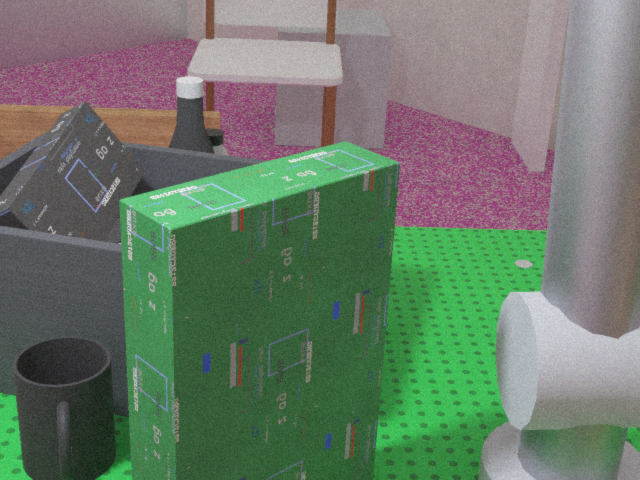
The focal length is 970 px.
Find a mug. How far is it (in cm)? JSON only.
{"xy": [65, 408], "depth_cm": 75.6}
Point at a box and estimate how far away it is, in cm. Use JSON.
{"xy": [72, 180], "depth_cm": 94.0}
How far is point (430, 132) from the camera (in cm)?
376.6
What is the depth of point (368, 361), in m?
0.74
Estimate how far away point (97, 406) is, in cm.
78.8
